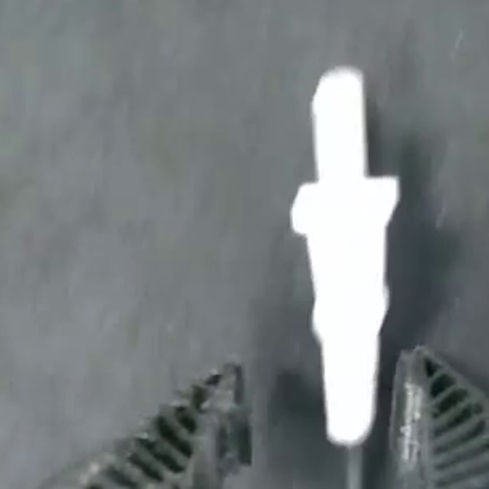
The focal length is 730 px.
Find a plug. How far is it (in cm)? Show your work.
Position in the image: (343, 234)
Endpoints: (325, 411), (357, 70)
Size in the image = sqrt((357 - 325)**2 + (411 - 70)**2) = 342 px
True size ~ 5.7 cm
Depth = focal length * true size / size in the image = 730 * 5.7 / 342 = 12.2 cm
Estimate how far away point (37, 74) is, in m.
0.123
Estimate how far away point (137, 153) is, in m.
0.123
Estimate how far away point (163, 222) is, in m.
0.124
